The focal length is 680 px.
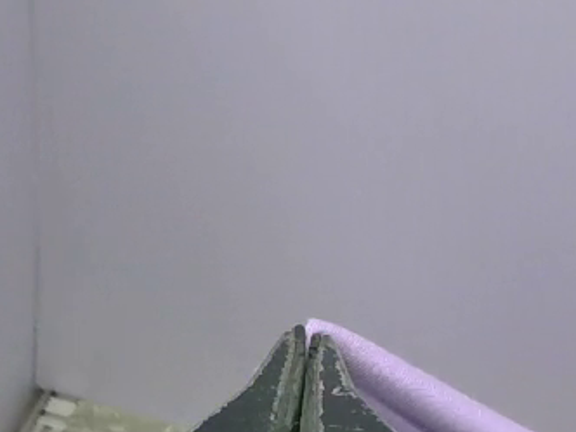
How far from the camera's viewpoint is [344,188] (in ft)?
2.10

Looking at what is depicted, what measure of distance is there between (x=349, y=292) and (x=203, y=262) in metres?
0.15

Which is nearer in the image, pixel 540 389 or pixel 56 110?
pixel 56 110

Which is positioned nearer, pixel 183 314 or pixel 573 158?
pixel 573 158

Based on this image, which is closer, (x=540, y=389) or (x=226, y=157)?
(x=226, y=157)

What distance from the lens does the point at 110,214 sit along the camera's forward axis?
0.70 meters

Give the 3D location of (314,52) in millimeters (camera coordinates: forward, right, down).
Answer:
(586, 24, -137)

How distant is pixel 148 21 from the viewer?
0.60 metres

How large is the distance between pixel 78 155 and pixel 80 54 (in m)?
0.10

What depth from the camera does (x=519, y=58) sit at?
55.6cm

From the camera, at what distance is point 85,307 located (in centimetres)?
77.1

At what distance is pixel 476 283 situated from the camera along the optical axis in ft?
2.17

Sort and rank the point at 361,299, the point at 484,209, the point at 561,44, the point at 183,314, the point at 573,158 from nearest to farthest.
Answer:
the point at 561,44 → the point at 573,158 → the point at 484,209 → the point at 361,299 → the point at 183,314

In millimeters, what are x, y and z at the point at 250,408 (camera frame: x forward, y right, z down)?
(98, -5, 28)

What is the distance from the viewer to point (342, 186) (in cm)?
64.0

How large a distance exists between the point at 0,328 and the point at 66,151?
0.634 feet

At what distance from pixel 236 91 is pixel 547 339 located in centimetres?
39.7

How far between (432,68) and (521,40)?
7.4 cm

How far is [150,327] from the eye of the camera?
30.23 inches

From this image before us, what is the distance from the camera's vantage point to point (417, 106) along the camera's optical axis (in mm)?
590

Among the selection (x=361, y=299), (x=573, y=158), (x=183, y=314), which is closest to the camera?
(x=573, y=158)

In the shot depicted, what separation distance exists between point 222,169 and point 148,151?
0.240ft

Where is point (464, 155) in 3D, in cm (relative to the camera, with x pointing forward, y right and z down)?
(60.2, 15.8, -5.4)
